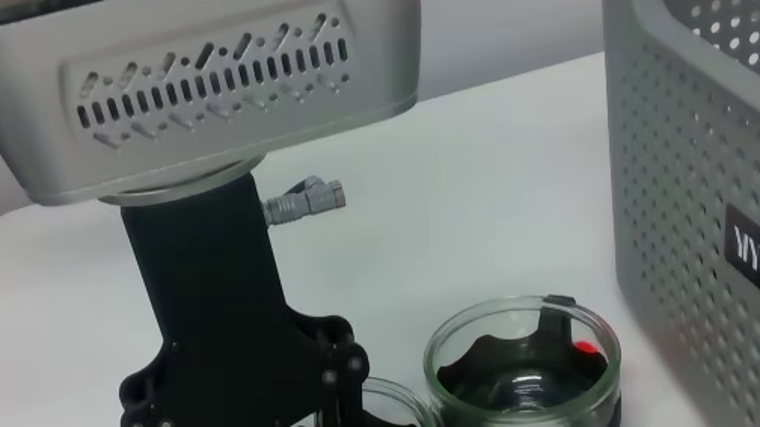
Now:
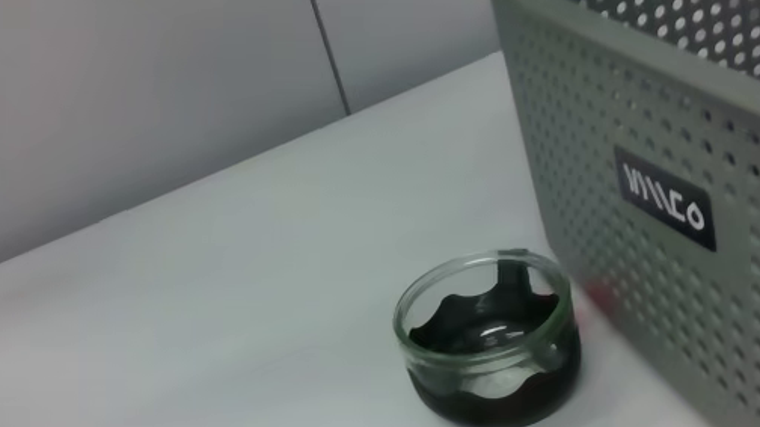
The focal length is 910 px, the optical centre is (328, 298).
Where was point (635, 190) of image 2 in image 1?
[743, 257]
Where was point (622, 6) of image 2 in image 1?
[735, 42]
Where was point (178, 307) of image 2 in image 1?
hidden
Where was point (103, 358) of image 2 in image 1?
[131, 326]
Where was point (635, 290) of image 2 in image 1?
[717, 354]
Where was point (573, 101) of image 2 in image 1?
[686, 147]
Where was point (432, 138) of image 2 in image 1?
[499, 141]
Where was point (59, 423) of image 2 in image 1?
[79, 389]
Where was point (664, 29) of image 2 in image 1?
out of view
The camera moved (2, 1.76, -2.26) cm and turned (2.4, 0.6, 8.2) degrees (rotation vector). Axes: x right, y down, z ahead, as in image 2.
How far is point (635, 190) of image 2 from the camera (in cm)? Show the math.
Same point in image 1: (743, 257)
Lens distortion: small
Corrected for the turn = (743, 257) rotated by (-2.4, -0.6, -8.2) degrees = (723, 237)
Disparity in x = 723 − 635 = 88 px
Pixels from centre = 723 − 328 = 395 px
Depth = (focal length × move right − pixels from centre × move ahead) / disparity = (910 × 2 − 395 × (-2.26)) / 88 = (1820 − (-892.7)) / 88 = 2712.7 / 88 = 30.8 cm
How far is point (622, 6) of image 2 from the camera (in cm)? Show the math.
Same point in image 1: (735, 42)
Lens distortion: small
Corrected for the turn = (735, 42) rotated by (-2.4, -0.6, -8.2) degrees = (682, 30)
Disparity in x = 682 − 622 = 60 px
Pixels from centre = 682 − 328 = 354 px
Depth = (focal length × move right − pixels from centre × move ahead) / disparity = (910 × 2 − 354 × (-2.26)) / 60 = (1820 − (-800.04)) / 60 = 2620.04 / 60 = 43.7 cm
